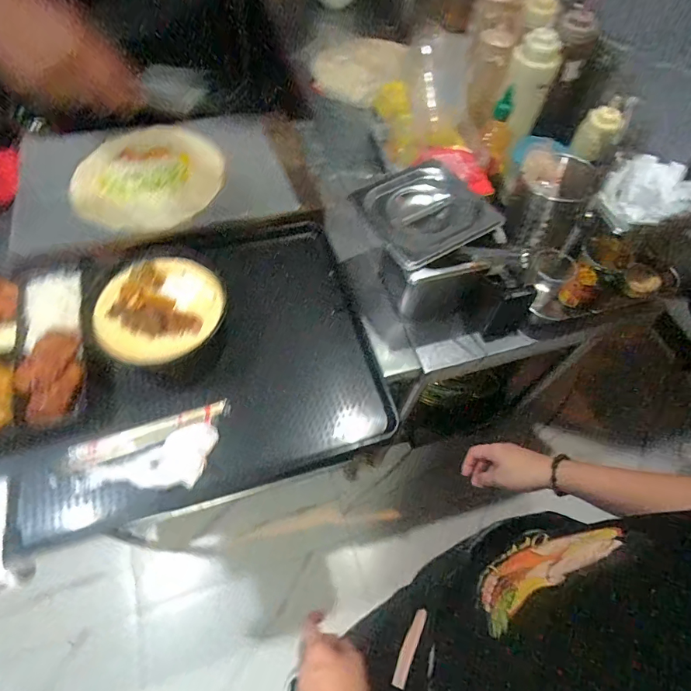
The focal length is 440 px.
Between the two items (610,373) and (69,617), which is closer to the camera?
(69,617)

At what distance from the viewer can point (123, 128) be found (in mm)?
850

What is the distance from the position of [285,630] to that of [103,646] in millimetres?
477

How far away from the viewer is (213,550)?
127.6 cm

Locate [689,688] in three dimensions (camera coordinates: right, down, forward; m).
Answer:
(0.195, 0.194, 0.246)

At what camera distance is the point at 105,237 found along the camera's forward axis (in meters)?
0.69

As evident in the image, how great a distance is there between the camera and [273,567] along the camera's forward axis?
1.28m

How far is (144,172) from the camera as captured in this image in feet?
2.56

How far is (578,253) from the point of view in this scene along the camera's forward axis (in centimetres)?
68.9

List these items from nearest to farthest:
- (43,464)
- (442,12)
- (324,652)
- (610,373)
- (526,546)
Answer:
1. (526,546)
2. (324,652)
3. (43,464)
4. (442,12)
5. (610,373)

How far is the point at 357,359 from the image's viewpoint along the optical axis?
2.226 ft

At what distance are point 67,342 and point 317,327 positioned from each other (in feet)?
1.19

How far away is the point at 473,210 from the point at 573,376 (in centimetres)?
95.9

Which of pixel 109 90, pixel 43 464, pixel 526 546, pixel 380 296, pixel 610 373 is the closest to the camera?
pixel 526 546

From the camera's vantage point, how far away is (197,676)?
1134 millimetres

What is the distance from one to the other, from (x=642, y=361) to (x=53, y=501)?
5.046ft

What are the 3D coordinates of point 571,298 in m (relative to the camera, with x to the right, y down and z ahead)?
(0.374, -0.078, 0.722)

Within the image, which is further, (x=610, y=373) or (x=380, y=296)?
(x=610, y=373)

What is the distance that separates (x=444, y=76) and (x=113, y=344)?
68.6 cm

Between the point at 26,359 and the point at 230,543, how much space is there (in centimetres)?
89.7

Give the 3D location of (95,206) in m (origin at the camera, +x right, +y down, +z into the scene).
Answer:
(-0.424, -0.237, 0.739)

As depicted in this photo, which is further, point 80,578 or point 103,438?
point 80,578

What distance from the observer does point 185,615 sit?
1198 mm
